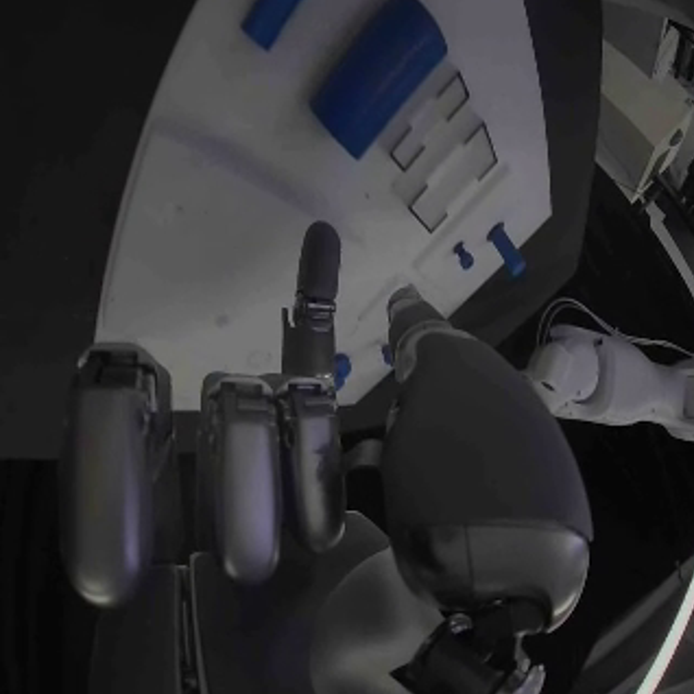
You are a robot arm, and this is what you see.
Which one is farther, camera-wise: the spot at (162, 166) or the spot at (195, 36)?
spot at (162, 166)
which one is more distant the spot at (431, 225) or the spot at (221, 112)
spot at (431, 225)
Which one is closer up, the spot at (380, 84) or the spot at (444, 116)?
spot at (380, 84)
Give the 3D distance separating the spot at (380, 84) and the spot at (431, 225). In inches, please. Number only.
4.4
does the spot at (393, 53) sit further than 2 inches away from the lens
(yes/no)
yes
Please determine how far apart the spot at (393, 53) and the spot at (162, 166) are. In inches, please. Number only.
4.1
